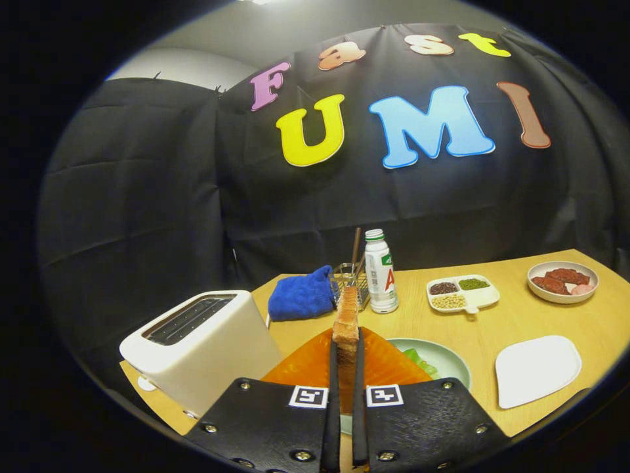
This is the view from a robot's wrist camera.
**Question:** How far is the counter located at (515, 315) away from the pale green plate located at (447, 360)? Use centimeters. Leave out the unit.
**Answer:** 19.6

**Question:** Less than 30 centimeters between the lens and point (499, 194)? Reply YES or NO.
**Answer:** NO

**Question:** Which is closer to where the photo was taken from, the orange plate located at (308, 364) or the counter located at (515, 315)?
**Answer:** orange plate

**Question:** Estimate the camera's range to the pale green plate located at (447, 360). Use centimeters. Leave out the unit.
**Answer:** 21.1

